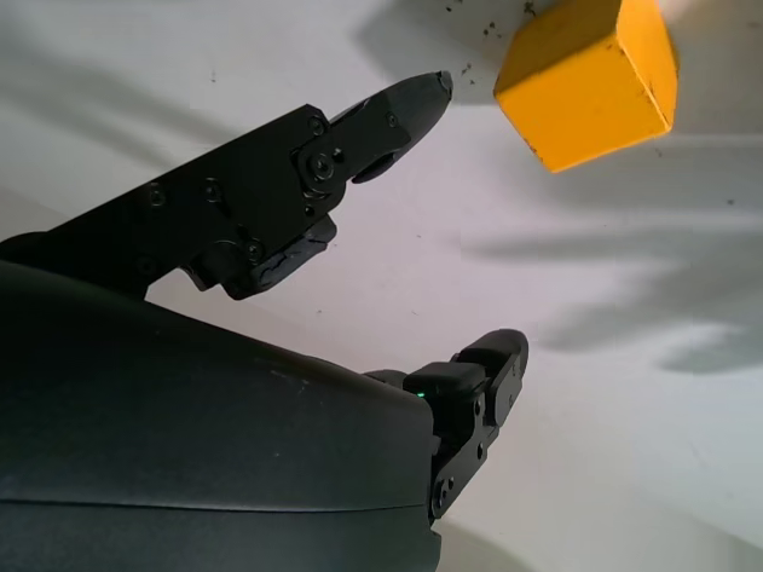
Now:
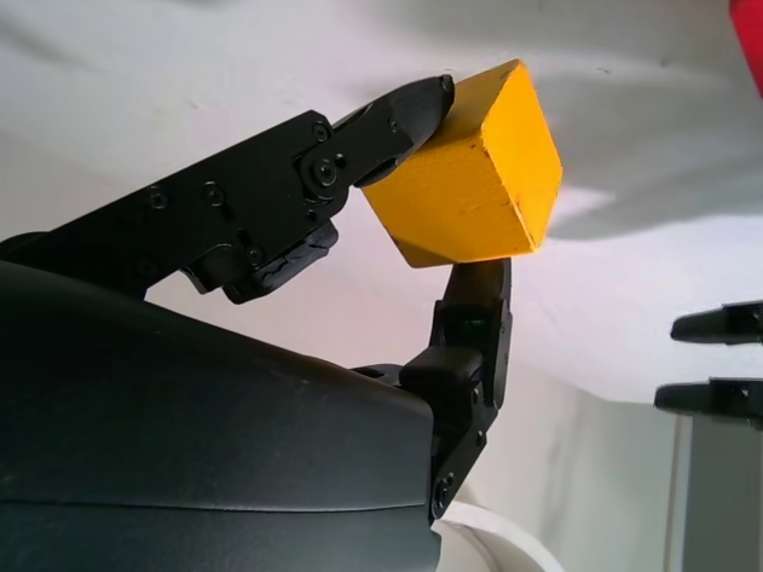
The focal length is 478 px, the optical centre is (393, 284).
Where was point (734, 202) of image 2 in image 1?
out of view
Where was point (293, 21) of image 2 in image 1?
[432, 175]
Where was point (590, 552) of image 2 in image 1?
out of view
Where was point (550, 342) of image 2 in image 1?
[689, 472]
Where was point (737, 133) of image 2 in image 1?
out of view
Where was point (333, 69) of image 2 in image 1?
[464, 210]
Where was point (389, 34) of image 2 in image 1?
[517, 180]
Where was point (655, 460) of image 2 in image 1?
out of view
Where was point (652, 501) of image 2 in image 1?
out of view
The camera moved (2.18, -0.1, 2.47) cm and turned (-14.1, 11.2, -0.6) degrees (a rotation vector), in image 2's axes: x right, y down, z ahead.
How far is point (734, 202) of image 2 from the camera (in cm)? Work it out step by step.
In image 1: out of view, so can't triangulate
Depth ≈ 28.7 cm
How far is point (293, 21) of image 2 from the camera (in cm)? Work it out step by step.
In image 1: (432, 175)
Lens distortion: small
With the camera's turn undone = (432, 175) rotated by (14.1, -11.2, 0.6) degrees = (339, 40)
Disparity in x = 339 - 293 = 46 px
Pixels from centre = 339 - 393 = -54 px
Depth = (focal length × move right - pixels from centre × move ahead) / disparity = (478 × 2.18 - (-54) × 2.47) / 46 = (1042.04 - (-133.38)) / 46 = 1175.42 / 46 = 25.6 cm
